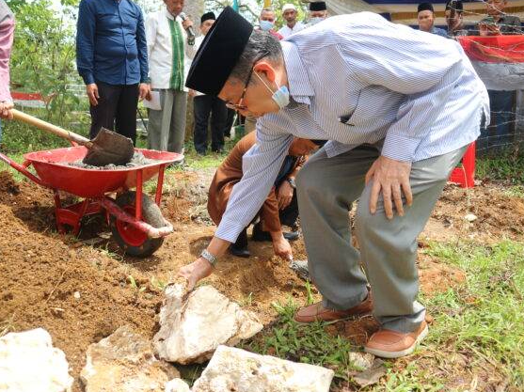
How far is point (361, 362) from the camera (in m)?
2.18
